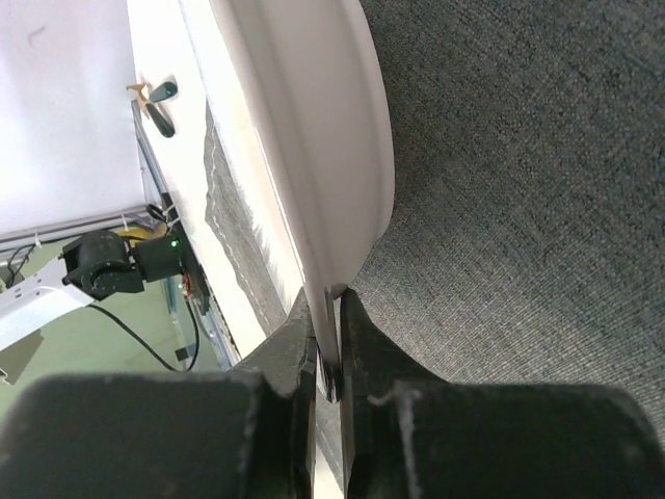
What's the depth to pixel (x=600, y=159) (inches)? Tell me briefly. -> Pixel (x=600, y=159) is at a depth of 4.0 inches.
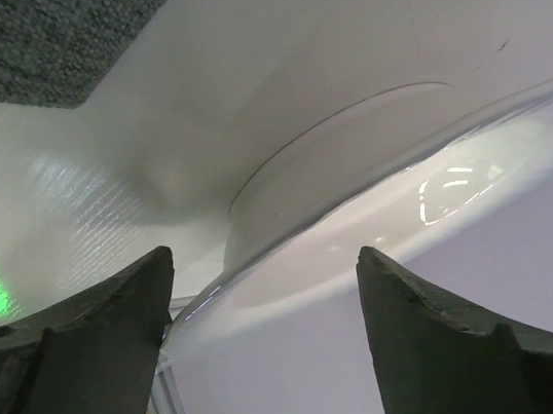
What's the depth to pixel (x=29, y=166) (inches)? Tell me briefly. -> Pixel (x=29, y=166) is at a depth of 3.5 inches.
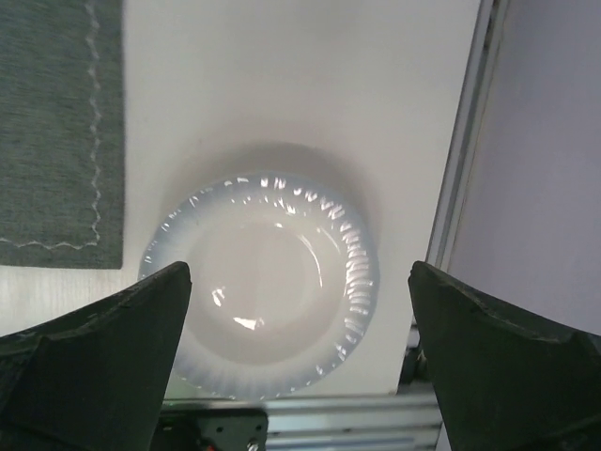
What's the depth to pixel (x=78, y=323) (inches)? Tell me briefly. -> Pixel (x=78, y=323) is at a depth of 3.3 inches.
